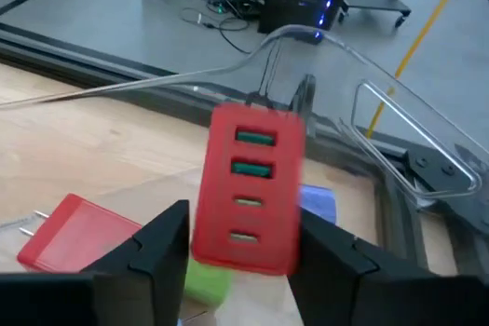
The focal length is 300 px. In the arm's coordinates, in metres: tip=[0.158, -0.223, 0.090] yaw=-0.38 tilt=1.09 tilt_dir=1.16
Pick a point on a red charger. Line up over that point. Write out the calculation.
Red charger: at (250, 188)
Where the gripper would land: (231, 211)
Offset right in the image ≈ 0.001 m
Offset up in the image ≈ -0.009 m (as if seen from straight overhead; perspective puts the point's pixel above the landing spot)
Image right, in the arm's axes = (cos(yaw), sin(yaw)) = (cos(-0.38), sin(-0.38)) = (0.929, -0.371)
Image up, in the arm's axes = (-sin(yaw), cos(yaw)) = (0.371, 0.929)
Move = offset right × image right + offset up × image up = 0.001 × (0.929, -0.371) + (-0.009) × (0.371, 0.929) = (-0.002, -0.009) m
Goal = tip + move = (0.158, -0.223) + (-0.002, -0.009) = (0.156, -0.232) m
Length of the move = √((-0.002)² + (-0.009)²) = 0.009 m
Lined up to begin with (within 0.02 m)? 0.009 < 0.02, so yes
